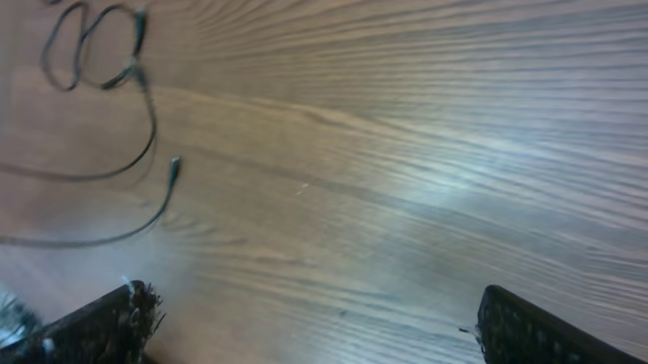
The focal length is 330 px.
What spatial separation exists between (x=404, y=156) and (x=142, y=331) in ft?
0.871

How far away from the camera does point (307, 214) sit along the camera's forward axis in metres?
0.353

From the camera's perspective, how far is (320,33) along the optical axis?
357 millimetres

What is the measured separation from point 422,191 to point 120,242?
17.28 inches

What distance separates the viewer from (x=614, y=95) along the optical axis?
24.6cm

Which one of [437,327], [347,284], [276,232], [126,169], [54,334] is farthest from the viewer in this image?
[126,169]

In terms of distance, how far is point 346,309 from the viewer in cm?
33.0

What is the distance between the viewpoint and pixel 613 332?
0.240 metres

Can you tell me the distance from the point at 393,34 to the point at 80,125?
1.724ft

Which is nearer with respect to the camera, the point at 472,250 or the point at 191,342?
the point at 472,250

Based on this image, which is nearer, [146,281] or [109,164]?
[146,281]

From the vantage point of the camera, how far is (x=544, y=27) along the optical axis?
0.267 meters

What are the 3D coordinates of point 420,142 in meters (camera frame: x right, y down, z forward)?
(0.093, -0.036, 0.306)

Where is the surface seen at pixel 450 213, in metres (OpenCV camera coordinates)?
(0.115, 0.030, 0.292)

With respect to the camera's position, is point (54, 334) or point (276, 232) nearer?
point (54, 334)

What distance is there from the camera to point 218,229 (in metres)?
0.405

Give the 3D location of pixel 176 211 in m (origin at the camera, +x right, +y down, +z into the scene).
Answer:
(-0.193, 0.042, 0.438)

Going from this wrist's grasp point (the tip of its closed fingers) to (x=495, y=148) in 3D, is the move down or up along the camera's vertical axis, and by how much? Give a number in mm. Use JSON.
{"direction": "up", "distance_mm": 62}

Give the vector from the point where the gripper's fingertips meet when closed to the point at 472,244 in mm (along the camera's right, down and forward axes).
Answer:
(131, 20, 188)

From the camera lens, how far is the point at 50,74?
59.5cm

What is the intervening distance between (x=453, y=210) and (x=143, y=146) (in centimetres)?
42.4

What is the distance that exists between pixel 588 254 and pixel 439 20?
23.2 cm

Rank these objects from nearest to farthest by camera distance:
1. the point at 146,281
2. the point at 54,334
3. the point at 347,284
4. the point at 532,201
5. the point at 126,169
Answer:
the point at 54,334, the point at 532,201, the point at 347,284, the point at 146,281, the point at 126,169

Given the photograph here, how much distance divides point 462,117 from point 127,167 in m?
0.460

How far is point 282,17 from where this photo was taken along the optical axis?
379 mm

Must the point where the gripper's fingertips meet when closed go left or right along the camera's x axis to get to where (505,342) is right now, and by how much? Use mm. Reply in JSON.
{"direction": "right", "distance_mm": 48}

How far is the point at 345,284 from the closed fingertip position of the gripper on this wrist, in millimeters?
248
